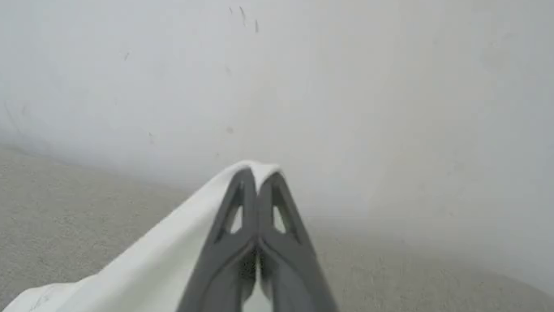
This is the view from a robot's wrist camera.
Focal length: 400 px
**Question:** What's the distance between the surface at (260, 59) and the surface at (456, 163)? I need it in centimetres. Number only.
**Answer:** 27

**Question:** Compute the depth of the surface at (13, 22) in camera coordinates. I need it in centimetres. Number only.
**Answer:** 54

**Question:** What's the spatial distance between the surface at (537, 68) and the surface at (86, 22)? I need it in centimetres. Number only.
**Answer:** 54

**Question:** Compute the norm of the vector from the surface at (13, 22) to the surface at (349, 143). I need it in centimetres. Number only.
**Answer:** 50

**Question:** Farther one, the surface at (537, 68) or the surface at (456, 163)?
**Answer:** surface at (456, 163)

**Question:** depth of the surface at (349, 143)
I need it in centimetres. Number only.
**Answer:** 51

**Question:** What's the range from the camera to the surface at (86, 22)? I need it in centimetres. Number only.
**Answer:** 51

